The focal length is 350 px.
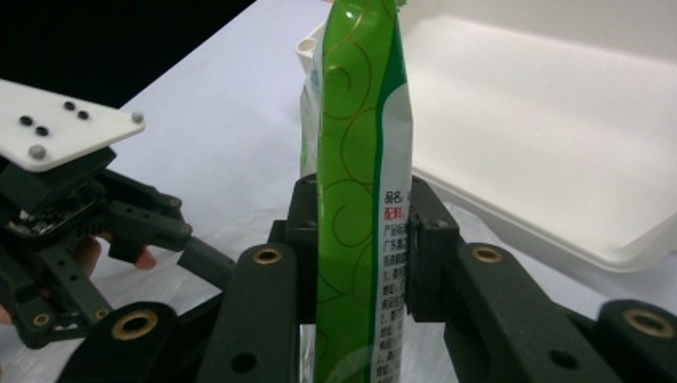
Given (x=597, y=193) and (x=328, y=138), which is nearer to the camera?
(x=328, y=138)

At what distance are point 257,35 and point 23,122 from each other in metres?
0.357

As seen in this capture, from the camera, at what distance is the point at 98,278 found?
0.299 meters

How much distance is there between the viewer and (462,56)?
0.339 m

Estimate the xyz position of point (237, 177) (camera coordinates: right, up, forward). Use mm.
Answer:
(-95, 12, 328)

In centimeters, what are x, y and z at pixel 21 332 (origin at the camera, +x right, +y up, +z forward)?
(-13.7, -6.2, 15.0)

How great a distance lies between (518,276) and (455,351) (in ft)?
0.072

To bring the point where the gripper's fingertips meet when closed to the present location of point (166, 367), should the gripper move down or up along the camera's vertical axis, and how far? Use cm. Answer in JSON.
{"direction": "down", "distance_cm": 2.2}

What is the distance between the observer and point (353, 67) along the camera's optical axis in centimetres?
7.0

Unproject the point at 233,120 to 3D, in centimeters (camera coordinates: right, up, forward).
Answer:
(-11.3, 7.7, 37.6)

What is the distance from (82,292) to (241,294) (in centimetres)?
14.9

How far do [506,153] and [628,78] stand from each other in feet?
0.388

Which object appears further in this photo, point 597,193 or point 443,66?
point 443,66

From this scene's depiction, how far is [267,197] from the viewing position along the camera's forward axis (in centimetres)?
30.7

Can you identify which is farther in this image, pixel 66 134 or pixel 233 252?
pixel 233 252

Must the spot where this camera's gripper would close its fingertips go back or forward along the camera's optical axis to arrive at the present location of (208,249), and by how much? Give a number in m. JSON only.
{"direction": "forward", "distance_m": 0.103}

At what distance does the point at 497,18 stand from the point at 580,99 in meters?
0.122

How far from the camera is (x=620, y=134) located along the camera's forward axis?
9.90 inches

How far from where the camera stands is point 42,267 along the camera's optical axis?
16.6cm

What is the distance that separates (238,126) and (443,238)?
327 mm

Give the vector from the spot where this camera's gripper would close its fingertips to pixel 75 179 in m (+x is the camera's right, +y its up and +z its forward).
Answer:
(-0.140, 0.012, 0.060)

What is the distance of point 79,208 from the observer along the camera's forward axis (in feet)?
0.612

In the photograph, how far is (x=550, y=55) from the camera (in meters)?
0.309

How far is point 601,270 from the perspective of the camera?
0.208 metres

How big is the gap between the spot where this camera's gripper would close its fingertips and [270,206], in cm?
20.0

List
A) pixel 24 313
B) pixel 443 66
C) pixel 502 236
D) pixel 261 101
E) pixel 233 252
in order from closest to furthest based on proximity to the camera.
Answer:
pixel 24 313 → pixel 502 236 → pixel 233 252 → pixel 443 66 → pixel 261 101

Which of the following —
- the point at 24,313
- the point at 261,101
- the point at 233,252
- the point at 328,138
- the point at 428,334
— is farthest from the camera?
the point at 261,101
